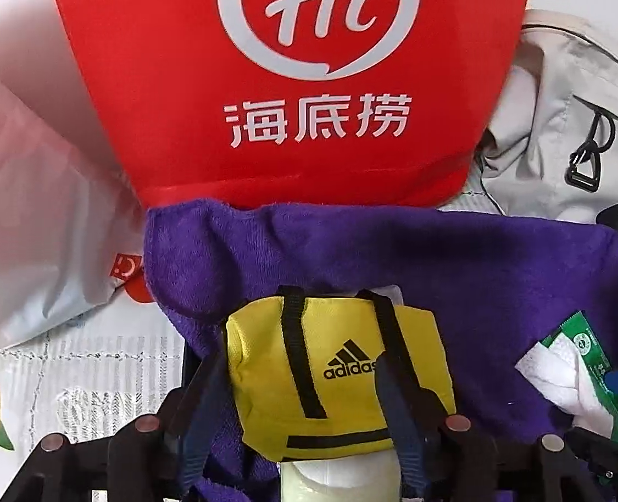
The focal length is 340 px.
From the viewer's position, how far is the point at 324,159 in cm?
18.6

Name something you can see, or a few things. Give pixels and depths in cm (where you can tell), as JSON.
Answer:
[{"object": "purple towel", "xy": [499, 265], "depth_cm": 21.4}, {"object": "fruit-print tablecloth", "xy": [32, 395], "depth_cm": 15.2}, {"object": "packet", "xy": [599, 374]}, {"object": "red Hi paper bag", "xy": [307, 44], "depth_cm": 13.0}, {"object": "glove", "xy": [554, 374], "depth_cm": 16.1}]

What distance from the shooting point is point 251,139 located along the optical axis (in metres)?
0.168

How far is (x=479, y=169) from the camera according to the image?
27.4cm

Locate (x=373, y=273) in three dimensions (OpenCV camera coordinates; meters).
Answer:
(0.039, 0.013, 0.202)

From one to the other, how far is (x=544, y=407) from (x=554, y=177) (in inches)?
6.33

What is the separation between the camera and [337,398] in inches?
5.10

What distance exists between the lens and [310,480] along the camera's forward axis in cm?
11.5

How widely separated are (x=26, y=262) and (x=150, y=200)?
0.280 feet

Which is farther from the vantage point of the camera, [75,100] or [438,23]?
[75,100]

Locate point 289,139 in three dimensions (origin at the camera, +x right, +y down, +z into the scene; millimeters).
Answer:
(-10, -59, 171)

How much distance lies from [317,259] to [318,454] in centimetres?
10.9

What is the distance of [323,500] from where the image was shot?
111 millimetres

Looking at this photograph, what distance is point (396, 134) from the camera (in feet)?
0.585

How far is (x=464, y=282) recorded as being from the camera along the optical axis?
20.9 centimetres

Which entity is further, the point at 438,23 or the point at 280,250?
the point at 280,250

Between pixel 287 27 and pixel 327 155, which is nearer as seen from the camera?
pixel 287 27

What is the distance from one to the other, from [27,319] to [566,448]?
0.826ft
